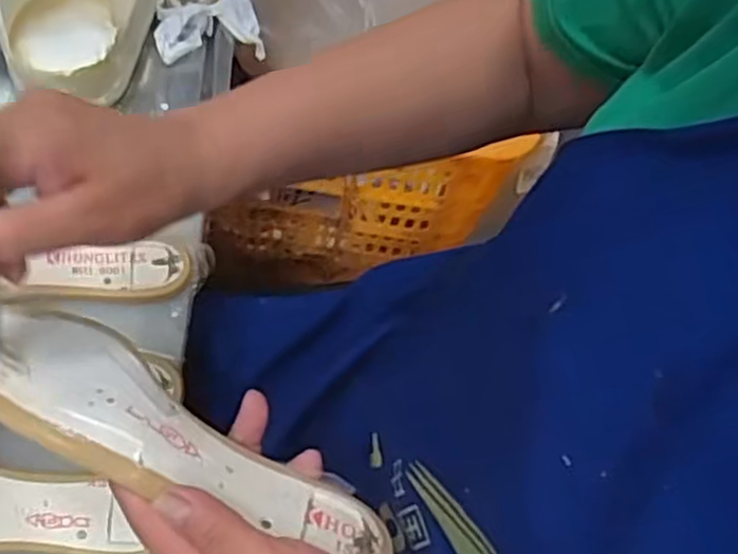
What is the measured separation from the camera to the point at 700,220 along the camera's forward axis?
0.265 m

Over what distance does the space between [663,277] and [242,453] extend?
0.196 m

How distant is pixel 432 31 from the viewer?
1.343 ft

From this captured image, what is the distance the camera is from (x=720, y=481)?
23.4cm

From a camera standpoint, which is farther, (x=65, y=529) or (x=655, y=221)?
(x=65, y=529)

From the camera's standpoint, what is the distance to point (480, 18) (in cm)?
41.2

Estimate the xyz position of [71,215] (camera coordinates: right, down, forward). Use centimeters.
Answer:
(-11.9, -2.5, 29.3)

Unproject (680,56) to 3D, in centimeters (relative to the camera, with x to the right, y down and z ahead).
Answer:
(11.0, -8.1, 31.2)

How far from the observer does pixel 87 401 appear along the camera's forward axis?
329 mm

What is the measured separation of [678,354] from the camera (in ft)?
0.849

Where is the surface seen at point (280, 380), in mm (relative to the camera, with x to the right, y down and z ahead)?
(-67, 75, 567)

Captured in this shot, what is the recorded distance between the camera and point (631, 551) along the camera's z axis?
0.245 metres

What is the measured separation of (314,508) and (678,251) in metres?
0.190

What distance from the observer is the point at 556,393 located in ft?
0.942

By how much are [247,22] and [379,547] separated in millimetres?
434

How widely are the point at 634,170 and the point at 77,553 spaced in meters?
0.380

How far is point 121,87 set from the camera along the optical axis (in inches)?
23.47

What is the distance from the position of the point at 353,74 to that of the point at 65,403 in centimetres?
21.2

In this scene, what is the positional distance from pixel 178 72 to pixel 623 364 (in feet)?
1.545
